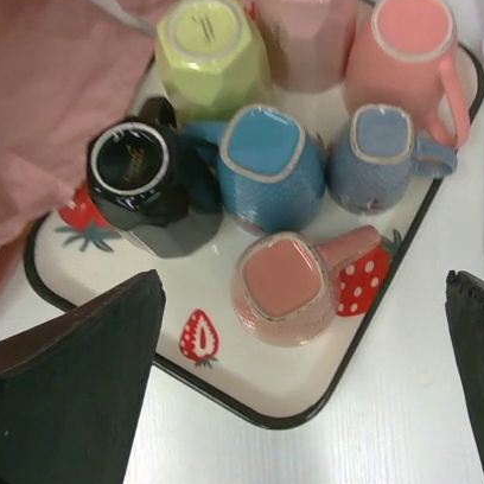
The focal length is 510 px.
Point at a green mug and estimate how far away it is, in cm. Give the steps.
Pixel: (205, 44)
Endpoints: (161, 80), (259, 33)
Size in the image = √((259 − 161)² + (80 − 33)²) = 109 px
True size ≈ 7.3 cm
Depth = focal length × true size / size in the image = 510 × 7.3 / 109 = 34.2 cm
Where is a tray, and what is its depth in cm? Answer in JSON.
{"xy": [202, 279], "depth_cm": 40.6}
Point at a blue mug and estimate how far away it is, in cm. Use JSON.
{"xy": [267, 164], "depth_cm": 32.1}
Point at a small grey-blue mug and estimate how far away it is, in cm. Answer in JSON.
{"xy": [380, 155], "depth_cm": 33.9}
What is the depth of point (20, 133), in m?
0.41
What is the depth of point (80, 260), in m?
0.41
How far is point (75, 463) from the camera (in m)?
0.09
